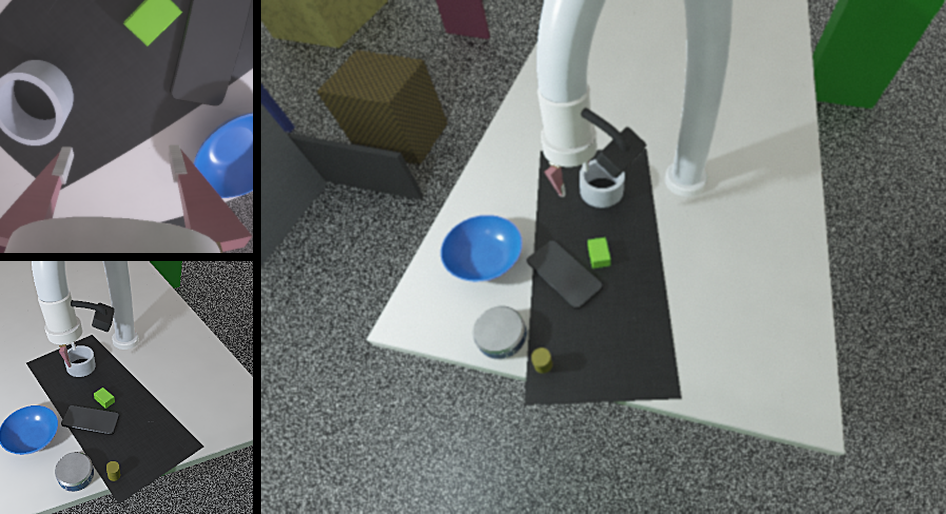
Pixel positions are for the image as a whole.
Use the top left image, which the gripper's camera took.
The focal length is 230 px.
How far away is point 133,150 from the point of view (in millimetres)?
317

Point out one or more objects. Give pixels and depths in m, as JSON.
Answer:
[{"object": "bowl", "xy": [243, 153], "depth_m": 0.315}, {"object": "block", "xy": [152, 17], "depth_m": 0.201}]

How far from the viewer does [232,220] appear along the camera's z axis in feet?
0.298

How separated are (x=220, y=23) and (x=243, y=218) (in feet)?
7.545

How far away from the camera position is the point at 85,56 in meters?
0.248

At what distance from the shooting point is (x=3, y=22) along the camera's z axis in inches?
8.86

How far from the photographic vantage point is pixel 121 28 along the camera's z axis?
0.231 m

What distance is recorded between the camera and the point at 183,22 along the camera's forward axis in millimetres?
224

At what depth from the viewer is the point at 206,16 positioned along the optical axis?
0.695 feet

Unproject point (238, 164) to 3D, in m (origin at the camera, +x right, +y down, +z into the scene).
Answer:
(0.175, 0.065, 0.325)

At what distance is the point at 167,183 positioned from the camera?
1.158 ft

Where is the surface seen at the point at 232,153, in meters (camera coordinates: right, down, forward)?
(0.158, 0.044, 0.315)
